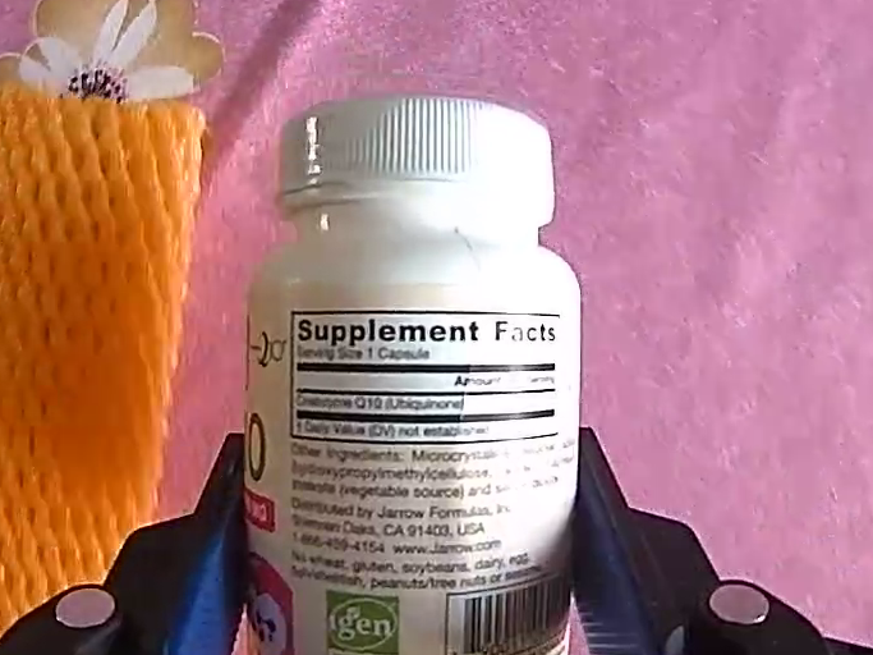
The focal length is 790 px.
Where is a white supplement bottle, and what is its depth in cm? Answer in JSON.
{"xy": [418, 422], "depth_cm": 7.6}
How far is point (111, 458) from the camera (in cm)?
13.7
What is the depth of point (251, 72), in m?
0.17
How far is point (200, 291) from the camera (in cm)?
16.2
